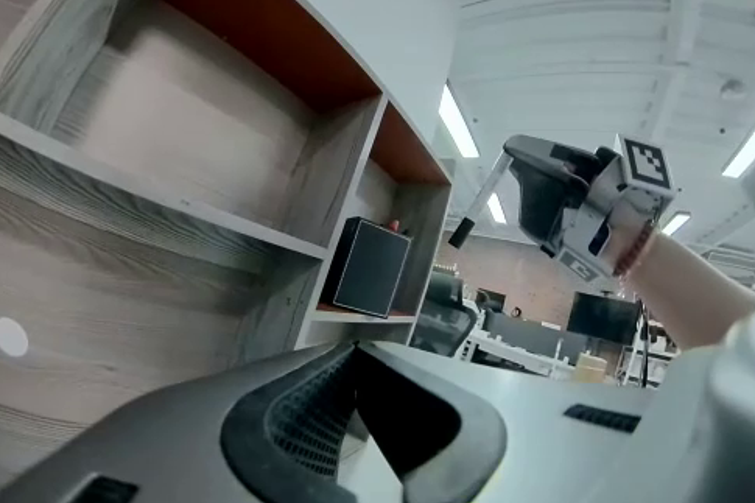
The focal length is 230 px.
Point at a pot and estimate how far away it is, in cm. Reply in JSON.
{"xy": [371, 267], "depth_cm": 29.9}
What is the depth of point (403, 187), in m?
0.522
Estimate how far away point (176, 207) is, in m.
0.137
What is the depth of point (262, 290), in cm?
29.5
